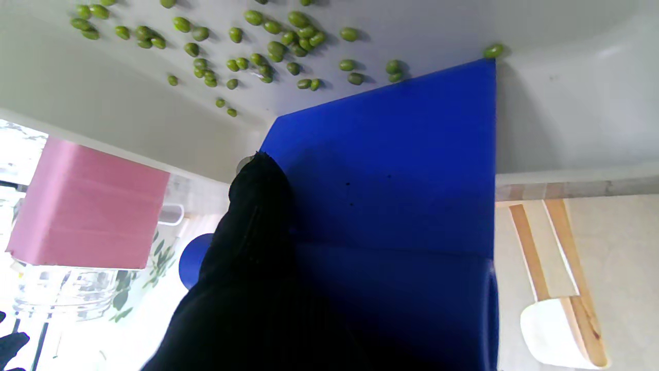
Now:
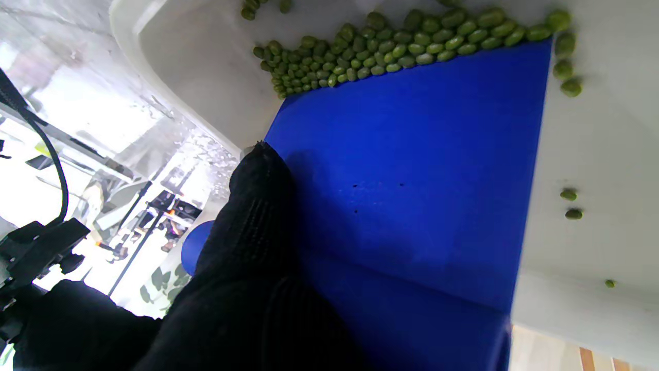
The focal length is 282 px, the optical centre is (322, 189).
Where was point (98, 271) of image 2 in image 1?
[32, 303]
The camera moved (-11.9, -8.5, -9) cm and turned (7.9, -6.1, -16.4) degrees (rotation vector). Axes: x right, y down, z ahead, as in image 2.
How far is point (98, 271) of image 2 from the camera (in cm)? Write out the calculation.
Same point in image 1: (32, 303)
Lens distortion: too large to triangulate
Depth ≈ 119.2 cm
